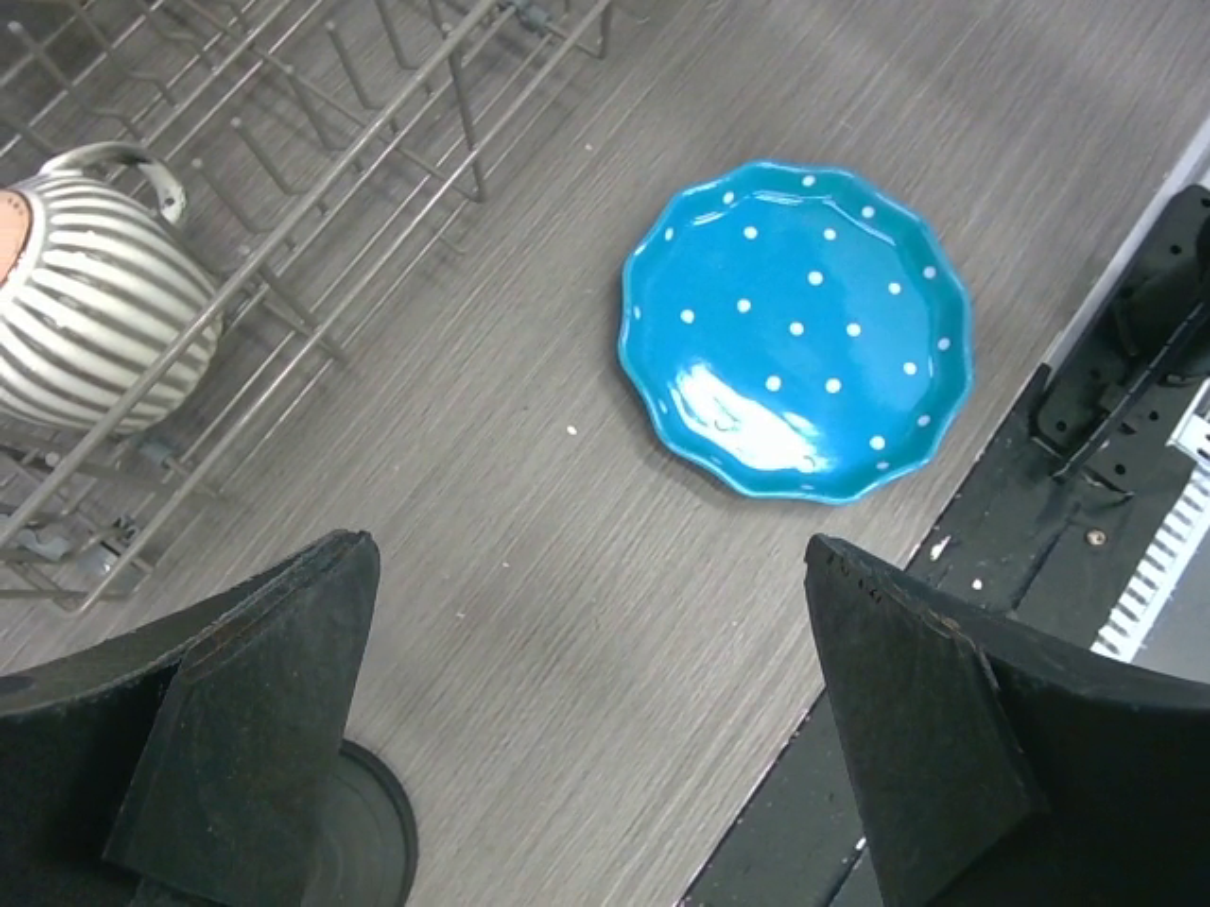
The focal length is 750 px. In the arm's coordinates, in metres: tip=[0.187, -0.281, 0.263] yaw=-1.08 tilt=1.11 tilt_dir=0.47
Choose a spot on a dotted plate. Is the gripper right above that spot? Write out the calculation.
Dotted plate: at (796, 339)
Where the gripper would land: (571, 599)
Gap right in the image ≈ 0.125 m
Gap up in the image ≈ 0.142 m
Image right, in the arm's axes = (cos(yaw), sin(yaw)) = (cos(-1.08), sin(-1.08)) = (0.471, -0.882)
Image up, in the arm's axes = (-sin(yaw), cos(yaw)) = (0.882, 0.471)
Move = gap right × image right + gap up × image up = 0.125 × (0.471, -0.882) + 0.142 × (0.882, 0.471) = (0.184, -0.043) m
New position = tip + move = (0.187, -0.281) + (0.184, -0.043) = (0.371, -0.324) m
Distance to move = √(0.184² + (-0.043)²) = 0.189 m
Lined up (within 0.02 m)? 0.189 ≥ 0.02, so no
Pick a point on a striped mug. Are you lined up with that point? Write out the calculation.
Striped mug: at (103, 284)
Where the gripper would land: (571, 599)
Gap right in the image ≈ -0.175 m
Gap up in the image ≈ 0.108 m
Image right, in the arm's axes = (cos(yaw), sin(yaw)) = (cos(-1.08), sin(-1.08)) = (0.471, -0.882)
Image up, in the arm's axes = (-sin(yaw), cos(yaw)) = (0.882, 0.471)
Move = gap right × image right + gap up × image up = -0.175 × (0.471, -0.882) + 0.108 × (0.882, 0.471) = (0.013, 0.205) m
New position = tip + move = (0.187, -0.281) + (0.013, 0.205) = (0.200, -0.076) m
Distance to move = √(0.013² + 0.205²) = 0.205 m
Lined up (within 0.02 m)? 0.205 ≥ 0.02, so no
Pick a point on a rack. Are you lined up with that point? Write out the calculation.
Rack: at (346, 155)
Where the gripper would land: (571, 599)
Gap right in the image ≈ -0.084 m
Gap up in the image ≈ 0.150 m
Image right, in the arm's axes = (cos(yaw), sin(yaw)) = (cos(-1.08), sin(-1.08)) = (0.471, -0.882)
Image up, in the arm's axes = (-sin(yaw), cos(yaw)) = (0.882, 0.471)
Move = gap right × image right + gap up × image up = -0.084 × (0.471, -0.882) + 0.150 × (0.882, 0.471) = (0.093, 0.145) m
New position = tip + move = (0.187, -0.281) + (0.093, 0.145) = (0.280, -0.136) m
Distance to move = √(0.093² + 0.145²) = 0.172 m
Lined up (within 0.02 m)? 0.172 ≥ 0.02, so no
